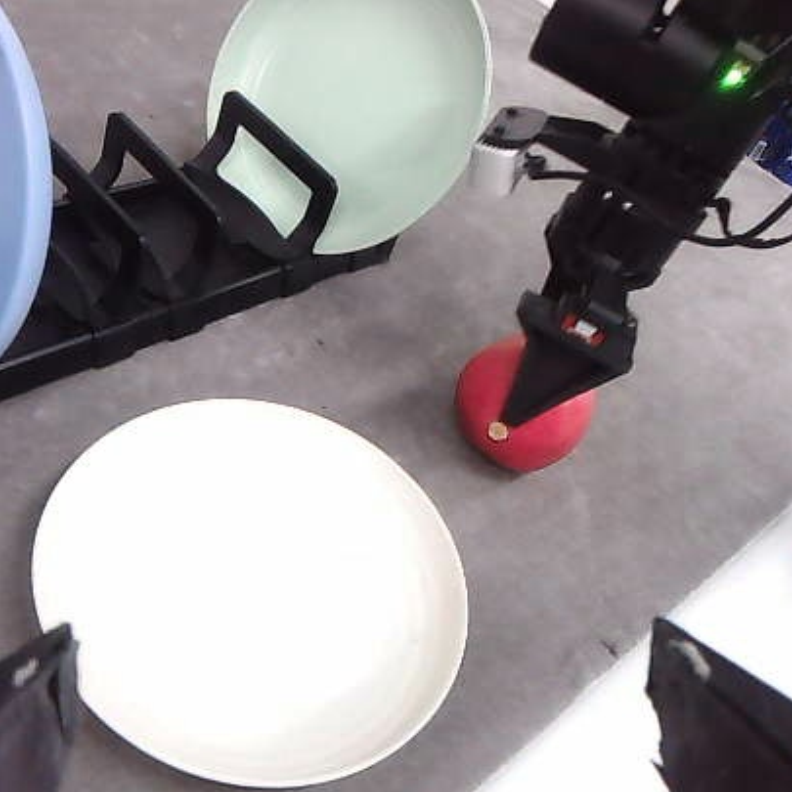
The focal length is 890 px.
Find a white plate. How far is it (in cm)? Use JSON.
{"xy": [251, 583], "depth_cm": 43.2}
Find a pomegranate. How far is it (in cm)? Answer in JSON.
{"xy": [548, 435], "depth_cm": 50.4}
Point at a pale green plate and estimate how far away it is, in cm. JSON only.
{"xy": [351, 96], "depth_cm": 59.9}
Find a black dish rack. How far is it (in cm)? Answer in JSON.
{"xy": [135, 280], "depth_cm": 48.0}
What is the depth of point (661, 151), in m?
0.398
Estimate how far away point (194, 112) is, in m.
0.688
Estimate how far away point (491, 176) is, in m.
0.429
